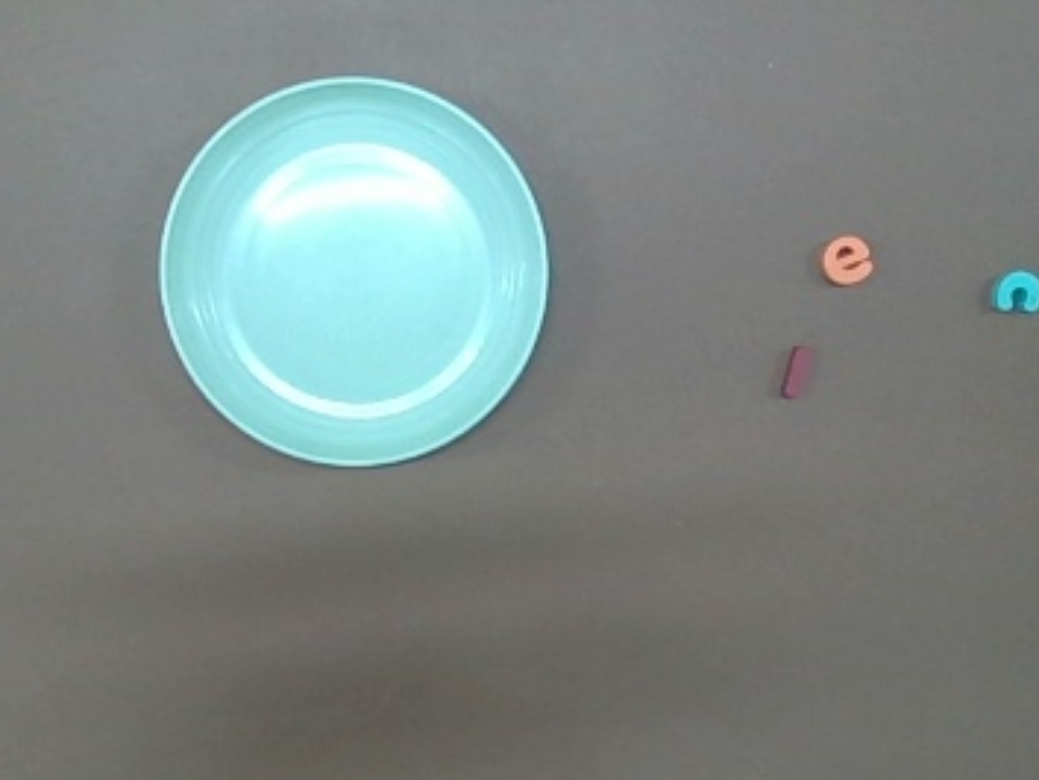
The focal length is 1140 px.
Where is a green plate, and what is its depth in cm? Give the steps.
Pixel: (353, 271)
Endpoints: (159, 272), (550, 272)
Apparent size = 550 - 159 = 391 px
Actual size: about 19.9 cm
Distance = focal length * actual size / apparent size = 1140 * 19.9 / 391 = 58.0 cm
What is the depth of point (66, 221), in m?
0.599
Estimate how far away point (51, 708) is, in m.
0.631
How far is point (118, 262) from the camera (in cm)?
60.3
